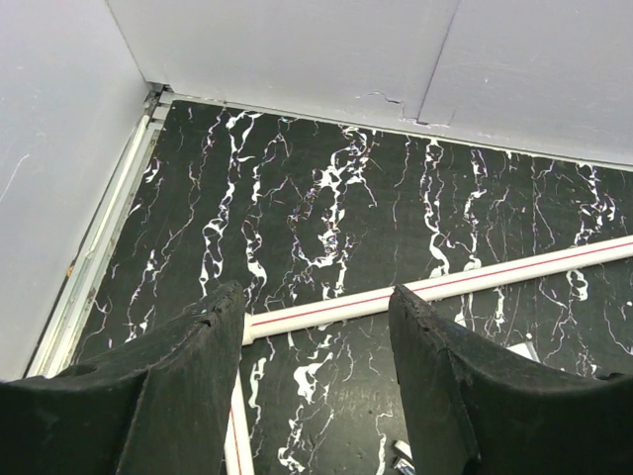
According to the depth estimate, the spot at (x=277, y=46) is 53.2 cm from the camera.
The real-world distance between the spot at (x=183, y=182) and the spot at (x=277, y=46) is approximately 20.9 cm.
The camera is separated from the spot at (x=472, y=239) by 53.2 cm.
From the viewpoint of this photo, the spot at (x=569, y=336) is 48.3 cm away.
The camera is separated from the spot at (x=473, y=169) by 57.5 cm.
